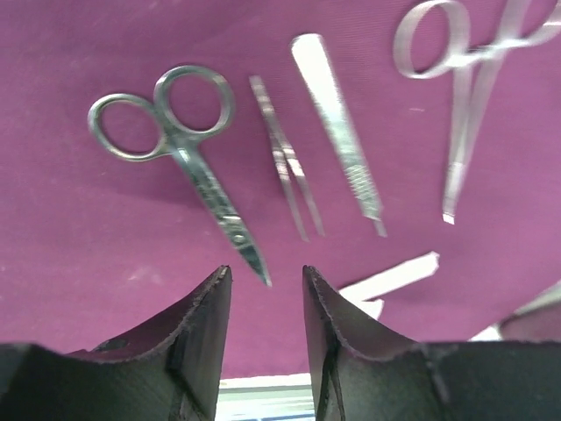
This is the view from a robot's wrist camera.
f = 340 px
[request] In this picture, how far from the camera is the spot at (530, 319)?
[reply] About 33.5 cm.
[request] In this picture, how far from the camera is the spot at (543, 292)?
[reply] About 31.5 cm.
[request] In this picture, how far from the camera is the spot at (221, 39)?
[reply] About 11.1 cm.
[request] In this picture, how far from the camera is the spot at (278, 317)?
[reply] About 25.0 cm.
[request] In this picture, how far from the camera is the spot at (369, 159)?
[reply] About 16.0 cm.
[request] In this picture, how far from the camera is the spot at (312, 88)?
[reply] About 12.9 cm.
